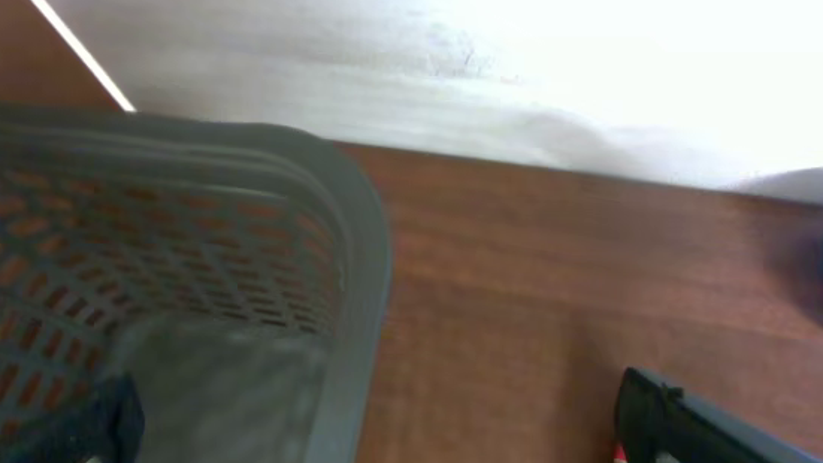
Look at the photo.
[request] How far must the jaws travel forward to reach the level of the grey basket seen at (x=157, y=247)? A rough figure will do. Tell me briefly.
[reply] The grey basket seen at (x=157, y=247): 22 cm.
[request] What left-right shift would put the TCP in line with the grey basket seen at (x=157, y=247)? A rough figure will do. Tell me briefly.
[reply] Just about 15 cm left.
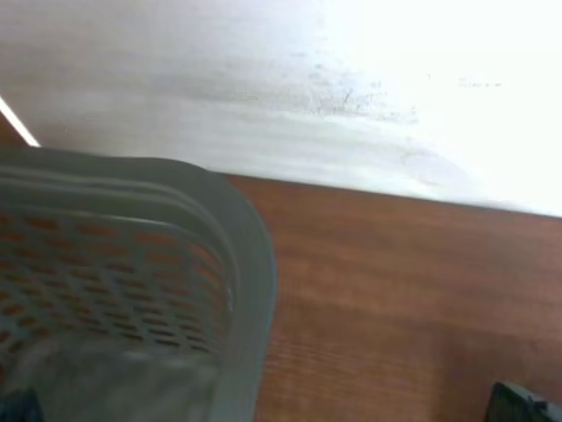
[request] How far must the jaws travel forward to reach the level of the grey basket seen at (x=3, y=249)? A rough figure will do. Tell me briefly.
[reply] The grey basket seen at (x=3, y=249): 21 cm.
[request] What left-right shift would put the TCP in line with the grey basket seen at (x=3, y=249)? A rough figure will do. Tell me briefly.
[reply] Just about 18 cm left.
